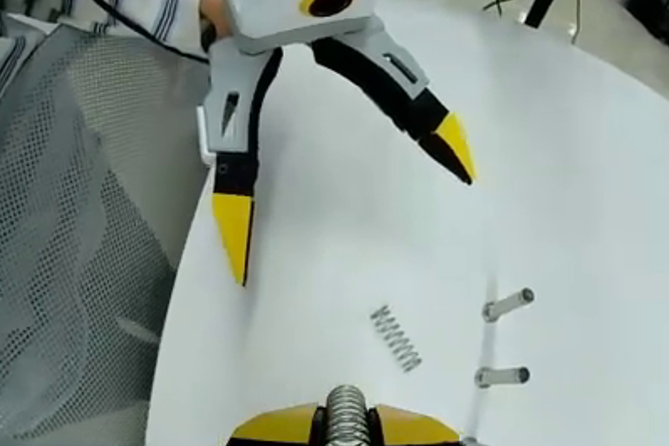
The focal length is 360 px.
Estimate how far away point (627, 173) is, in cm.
35.1
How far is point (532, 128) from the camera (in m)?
0.353
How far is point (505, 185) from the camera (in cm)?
31.9
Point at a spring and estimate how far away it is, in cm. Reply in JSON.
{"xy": [386, 326], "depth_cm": 26.3}
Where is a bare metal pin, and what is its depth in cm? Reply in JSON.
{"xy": [495, 309], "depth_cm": 25.7}
